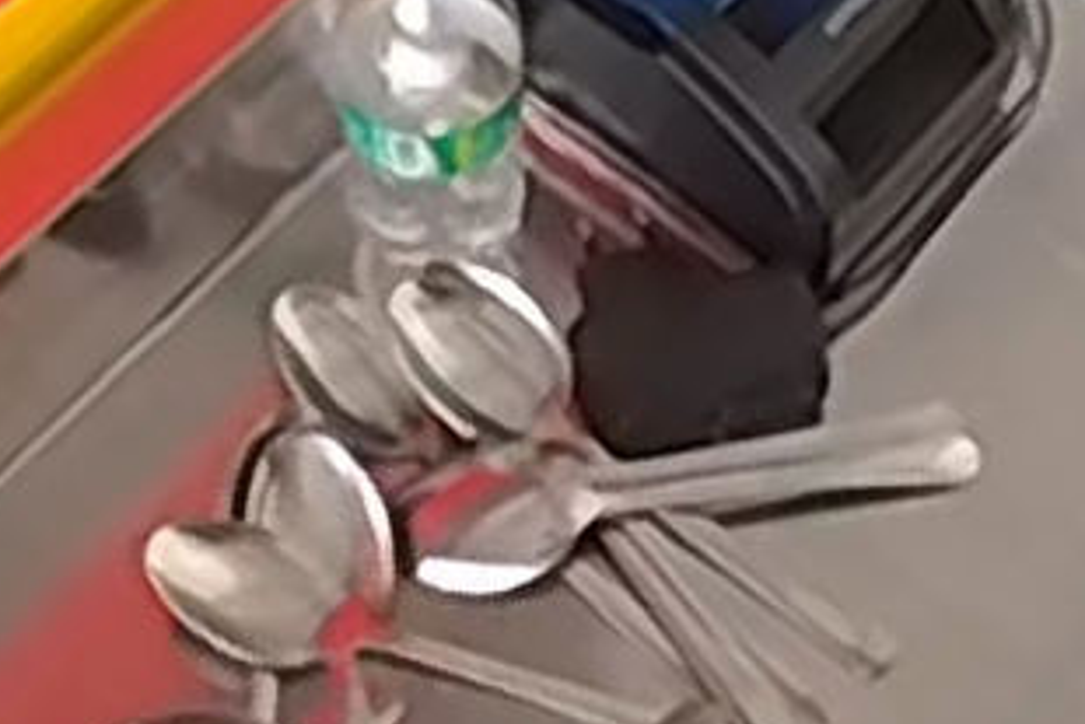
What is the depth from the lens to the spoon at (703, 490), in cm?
76.5
